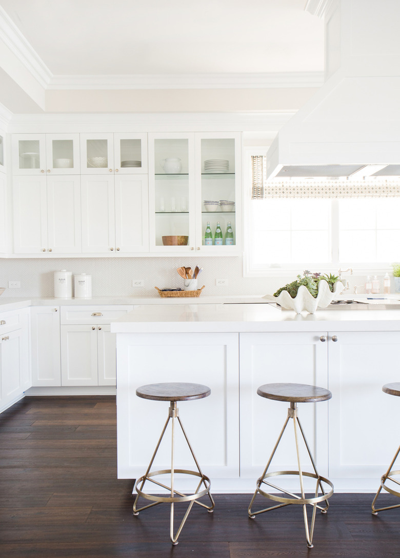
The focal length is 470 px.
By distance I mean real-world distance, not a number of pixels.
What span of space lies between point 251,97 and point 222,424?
3.13 m

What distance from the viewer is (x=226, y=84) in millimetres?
4316

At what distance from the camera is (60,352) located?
420 cm

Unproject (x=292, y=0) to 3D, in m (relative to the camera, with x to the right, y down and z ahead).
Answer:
(0.60, -1.80, 3.04)

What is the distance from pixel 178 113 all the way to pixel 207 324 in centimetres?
273

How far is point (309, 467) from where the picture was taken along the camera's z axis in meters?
2.34

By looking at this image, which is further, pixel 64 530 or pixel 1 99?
pixel 1 99

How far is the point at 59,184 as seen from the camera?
441 centimetres

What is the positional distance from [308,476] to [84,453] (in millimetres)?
1402

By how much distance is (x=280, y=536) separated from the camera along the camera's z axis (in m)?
1.99

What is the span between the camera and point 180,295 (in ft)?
14.4

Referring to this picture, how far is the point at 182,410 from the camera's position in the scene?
2.36m

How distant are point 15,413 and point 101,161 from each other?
233 centimetres

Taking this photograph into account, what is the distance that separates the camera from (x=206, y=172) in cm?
446

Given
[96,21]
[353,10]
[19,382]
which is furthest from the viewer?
[19,382]

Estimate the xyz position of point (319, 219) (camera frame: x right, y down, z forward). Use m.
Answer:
(1.25, -0.62, 4.94)

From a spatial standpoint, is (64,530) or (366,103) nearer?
(64,530)

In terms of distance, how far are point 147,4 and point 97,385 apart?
3.02m

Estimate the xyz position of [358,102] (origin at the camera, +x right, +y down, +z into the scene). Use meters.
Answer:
(0.91, -1.01, 2.70)

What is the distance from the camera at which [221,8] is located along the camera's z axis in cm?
316

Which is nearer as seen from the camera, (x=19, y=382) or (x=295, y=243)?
(x=19, y=382)

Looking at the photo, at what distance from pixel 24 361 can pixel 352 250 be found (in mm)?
3365

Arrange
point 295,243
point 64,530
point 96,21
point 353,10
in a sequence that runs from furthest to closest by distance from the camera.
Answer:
point 295,243 > point 96,21 > point 353,10 > point 64,530
